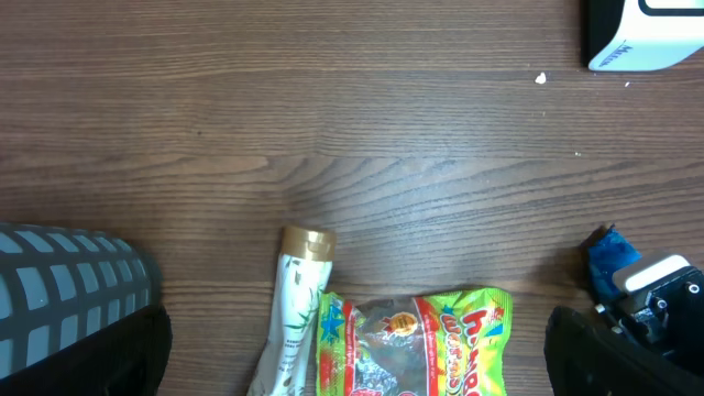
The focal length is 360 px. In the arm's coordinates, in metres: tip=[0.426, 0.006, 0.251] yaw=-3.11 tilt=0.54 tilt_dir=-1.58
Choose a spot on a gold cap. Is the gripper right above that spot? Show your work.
Gold cap: at (309, 242)
Going straight down, the gripper lands at: (346, 254)
Error right in the image: about -0.032 m
Error up in the image: about 0.014 m
Image right, in the arm's axes = (cos(yaw), sin(yaw)) = (cos(-3.11), sin(-3.11)) = (-1.000, -0.032)
Image up, in the arm's axes = (-sin(yaw), cos(yaw)) = (0.032, -1.000)
Move = error right * image right + error up * image up = -0.032 * (-1.000, -0.032) + 0.014 * (0.032, -1.000) = (0.032, -0.013) m
Target = tip + move = (0.426, 0.006) + (0.032, -0.013) = (0.458, -0.007) m
Distance to move = sqrt(0.032^2 + (-0.013)^2) = 0.035 m
Lined up (within 0.02 m)? 0.035 >= 0.02, so no
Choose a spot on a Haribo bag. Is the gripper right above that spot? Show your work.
Haribo bag: at (407, 347)
Going straight down, the gripper lands at: (346, 254)
Error right in the image: about 0.054 m
Error up in the image: about -0.075 m
Image right, in the arm's axes = (cos(yaw), sin(yaw)) = (cos(-3.11), sin(-3.11)) = (-1.000, -0.032)
Image up, in the arm's axes = (-sin(yaw), cos(yaw)) = (0.032, -1.000)
Move = error right * image right + error up * image up = 0.054 * (-1.000, -0.032) + (-0.075) * (0.032, -1.000) = (-0.056, 0.073) m
Target = tip + move = (0.426, 0.006) + (-0.056, 0.073) = (0.370, 0.079) m
Distance to move = sqrt((-0.056)^2 + 0.073^2) = 0.092 m
Lined up (within 0.02 m)? 0.092 >= 0.02, so no
